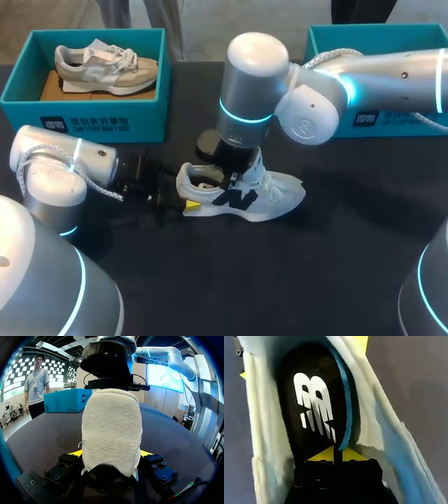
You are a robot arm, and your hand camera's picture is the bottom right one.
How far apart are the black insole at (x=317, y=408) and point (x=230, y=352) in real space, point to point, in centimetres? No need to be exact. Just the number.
19
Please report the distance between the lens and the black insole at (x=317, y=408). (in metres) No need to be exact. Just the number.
0.10
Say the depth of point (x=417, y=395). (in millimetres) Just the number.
141
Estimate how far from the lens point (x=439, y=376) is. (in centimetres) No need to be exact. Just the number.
14
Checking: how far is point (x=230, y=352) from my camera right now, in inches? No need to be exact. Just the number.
6
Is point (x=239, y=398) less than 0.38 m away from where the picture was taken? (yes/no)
Yes
